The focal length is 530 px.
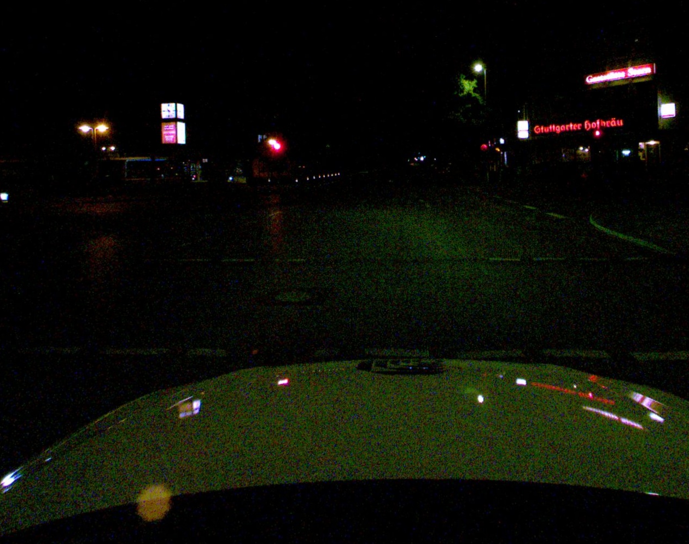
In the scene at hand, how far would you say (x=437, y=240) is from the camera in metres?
10.3

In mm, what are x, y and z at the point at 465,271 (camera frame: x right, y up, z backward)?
(1704, -8, -7379)

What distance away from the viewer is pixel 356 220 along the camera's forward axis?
14.1 meters

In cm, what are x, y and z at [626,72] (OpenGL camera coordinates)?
(1816, 1224, -3079)

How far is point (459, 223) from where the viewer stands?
12971mm

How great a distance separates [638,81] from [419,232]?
27.9 meters

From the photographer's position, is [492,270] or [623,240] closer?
[492,270]

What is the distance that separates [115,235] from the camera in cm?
1312

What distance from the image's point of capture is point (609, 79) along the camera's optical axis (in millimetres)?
31842

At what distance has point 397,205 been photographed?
19.3 m

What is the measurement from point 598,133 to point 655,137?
300 inches

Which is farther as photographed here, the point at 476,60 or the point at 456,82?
the point at 476,60

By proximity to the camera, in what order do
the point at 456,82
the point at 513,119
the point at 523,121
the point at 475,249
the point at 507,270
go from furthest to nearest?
the point at 513,119 → the point at 523,121 → the point at 456,82 → the point at 475,249 → the point at 507,270

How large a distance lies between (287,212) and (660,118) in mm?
25778

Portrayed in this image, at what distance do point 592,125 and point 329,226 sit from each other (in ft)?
92.5

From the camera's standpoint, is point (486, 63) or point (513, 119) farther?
point (513, 119)

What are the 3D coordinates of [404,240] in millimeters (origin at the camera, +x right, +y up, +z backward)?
(1201, 574, -10252)

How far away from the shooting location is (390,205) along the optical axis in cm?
1979

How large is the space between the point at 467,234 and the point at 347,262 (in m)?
3.92

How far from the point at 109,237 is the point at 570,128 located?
32408 millimetres

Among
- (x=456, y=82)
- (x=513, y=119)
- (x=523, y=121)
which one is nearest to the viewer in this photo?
(x=456, y=82)

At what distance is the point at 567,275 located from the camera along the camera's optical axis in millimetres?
7022

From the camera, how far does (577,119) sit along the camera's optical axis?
3472 centimetres
